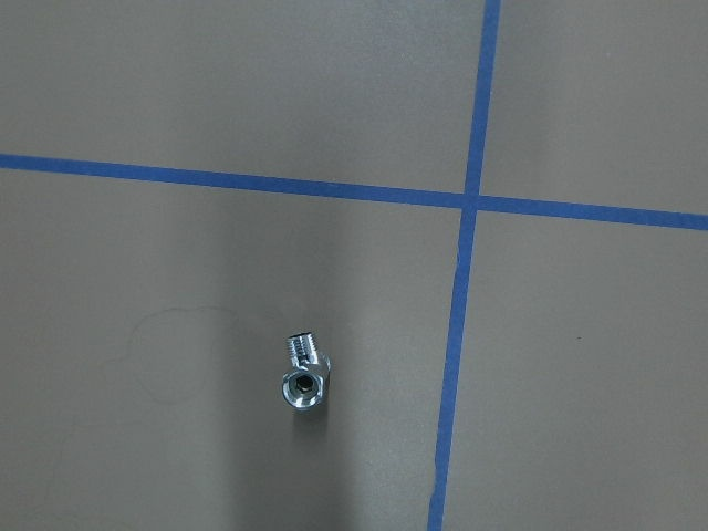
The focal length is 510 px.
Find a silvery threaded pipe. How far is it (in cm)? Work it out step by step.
Pixel: (305, 384)
Edge pixels: (302, 410), (310, 332)
Size in the image = sqrt((310 - 302)**2 + (410 - 332)**2) = 78 px
True size ~ 4.8 cm
Depth = focal length * true size / size in the image = 510 * 4.8 / 78 = 31.4 cm
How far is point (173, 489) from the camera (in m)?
0.369
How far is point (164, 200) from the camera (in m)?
0.360
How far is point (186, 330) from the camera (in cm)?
36.3
